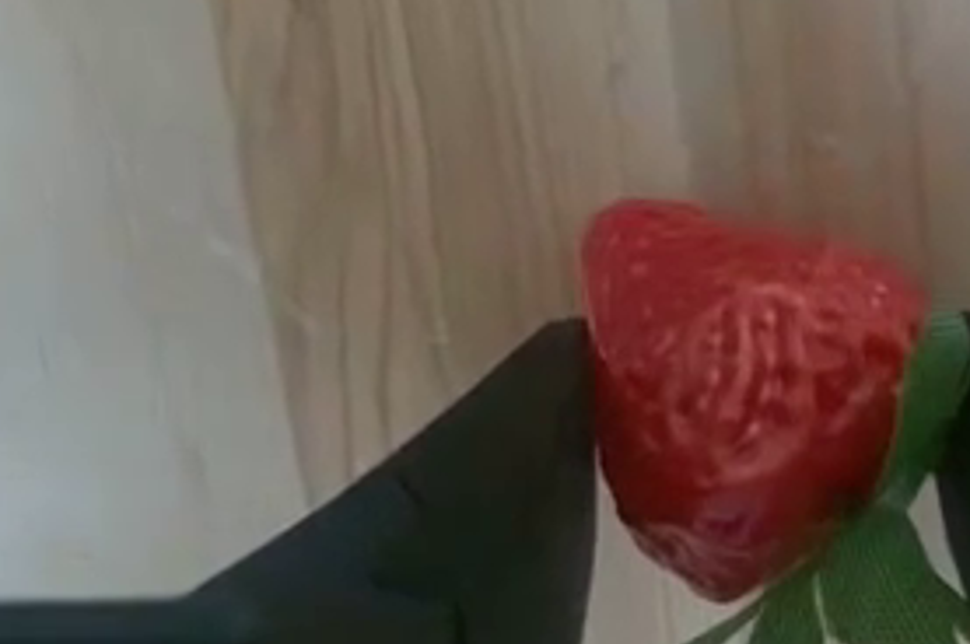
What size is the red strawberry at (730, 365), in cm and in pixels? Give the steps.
Physical size: about 2.7 cm
Endpoints: (677, 572), (764, 233)
Apparent size = sqrt((764 - 677)^2 + (572 - 233)^2) = 350 px
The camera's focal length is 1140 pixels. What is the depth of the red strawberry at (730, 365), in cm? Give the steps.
Depth = focal length * physical size / apparent size = 1140 * 2.7 / 350 = 8.8 cm
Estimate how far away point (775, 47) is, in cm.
10.6
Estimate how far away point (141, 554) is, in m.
0.12
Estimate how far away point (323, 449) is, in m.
0.12
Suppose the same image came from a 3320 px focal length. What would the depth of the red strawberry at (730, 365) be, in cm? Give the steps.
Depth = focal length * physical size / apparent size = 3320 * 2.7 / 350 = 25.6 cm
